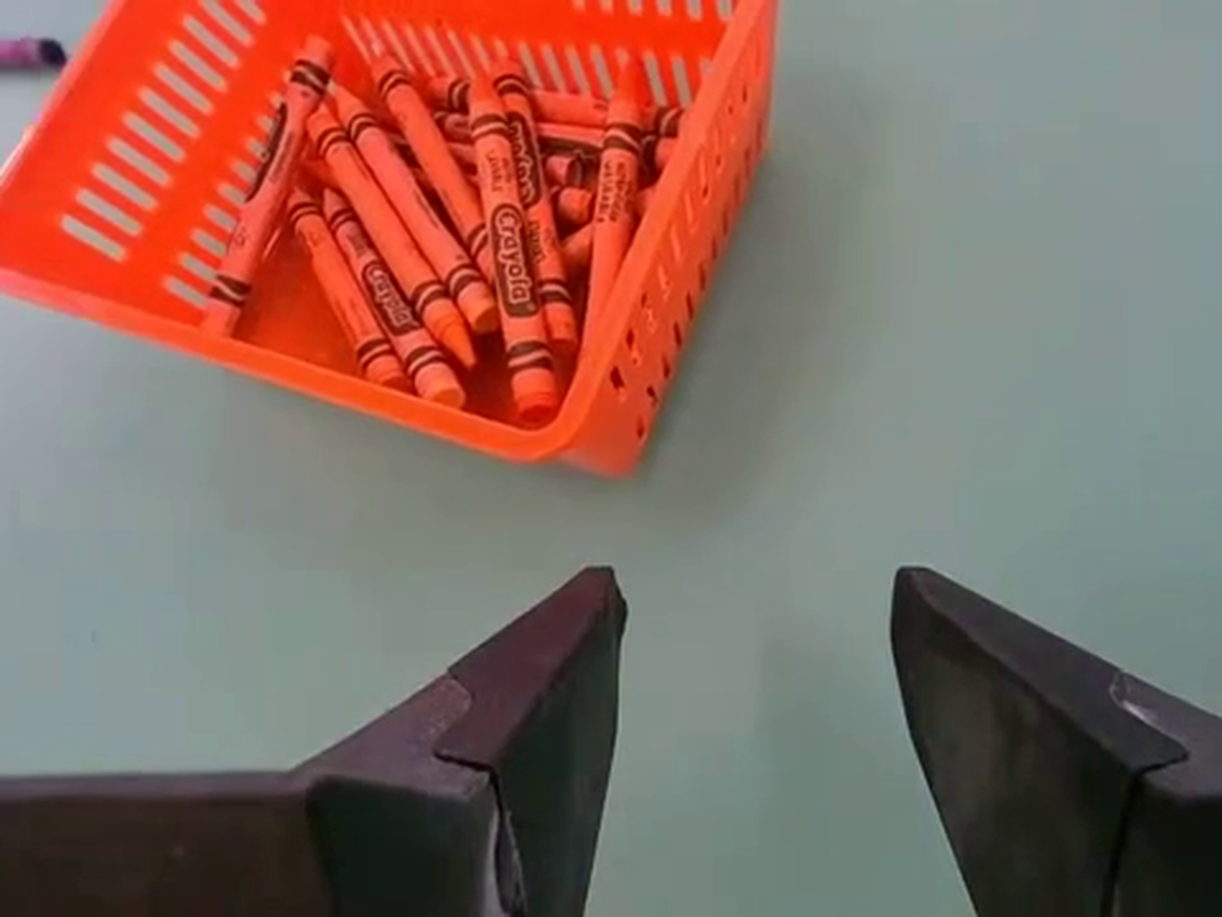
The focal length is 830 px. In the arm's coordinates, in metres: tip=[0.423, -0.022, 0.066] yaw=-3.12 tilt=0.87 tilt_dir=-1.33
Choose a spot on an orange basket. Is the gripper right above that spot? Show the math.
Orange basket: pixel (98, 230)
Spot straight below the gripper: (805, 693)
Error right in the image ≈ -0.146 m
Error up in the image ≈ 0.101 m
Image right, in the arm's axes = (cos(yaw), sin(yaw)) = (cos(-3.12), sin(-3.12)) = (-1.000, -0.022)
Image up, in the arm's axes = (-sin(yaw), cos(yaw)) = (0.022, -1.000)
Move = error right × image right + error up × image up = -0.146 × (-1.000, -0.022) + 0.101 × (0.022, -1.000) = (0.148, -0.098) m
Goal = tip + move = (0.423, -0.022) + (0.148, -0.098) = (0.571, -0.120) m
Length of the move = √(0.148² + (-0.098)²) = 0.178 m
Lined up (within 0.02 m)? 0.178 ≥ 0.02, so no
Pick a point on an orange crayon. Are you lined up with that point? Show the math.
Orange crayon: pixel (426, 294)
Spot straight below the gripper: (805, 693)
Error right in the image ≈ -0.073 m
Error up in the image ≈ 0.086 m
Image right, in the arm's axes = (cos(yaw), sin(yaw)) = (cos(-3.12), sin(-3.12)) = (-1.000, -0.022)
Image up, in the arm's axes = (-sin(yaw), cos(yaw)) = (0.022, -1.000)
Move = error right × image right + error up × image up = -0.073 × (-1.000, -0.022) + 0.086 × (0.022, -1.000) = (0.075, -0.084) m
Goal = tip + move = (0.423, -0.022) + (0.075, -0.084) = (0.498, -0.106) m
Length of the move = √(0.075² + (-0.084)²) = 0.113 m
Lined up (within 0.02 m)? 0.113 ≥ 0.02, so no
